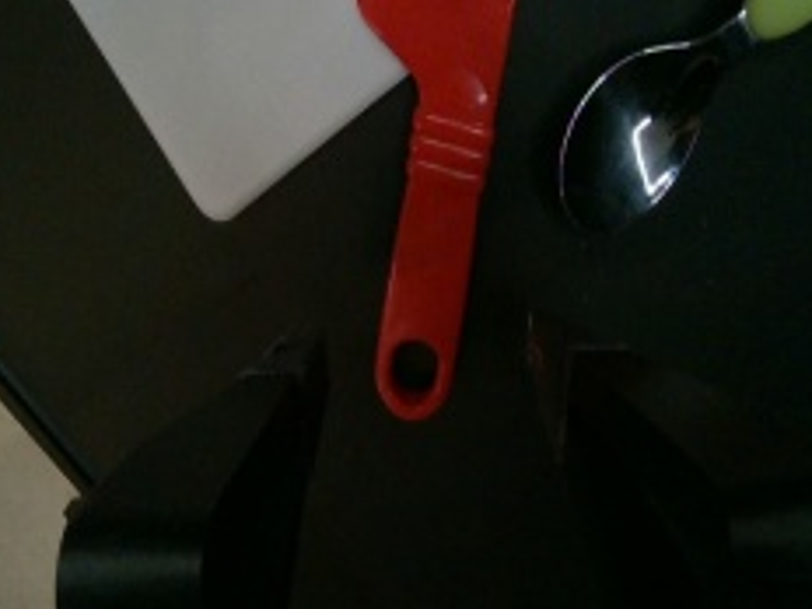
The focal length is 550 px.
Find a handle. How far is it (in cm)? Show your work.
Pixel: (446, 159)
Edge pixels: (395, 261), (467, 273)
Span in the image = sqrt((467 - 395)**2 + (273 - 261)**2) = 73 px
Actual span ~ 2.0 cm
Distance = focal length * actual span / span in the image = 550 * 2.0 / 73 = 15.1 cm
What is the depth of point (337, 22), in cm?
13.9
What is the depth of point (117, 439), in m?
0.19
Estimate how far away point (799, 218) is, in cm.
14.6
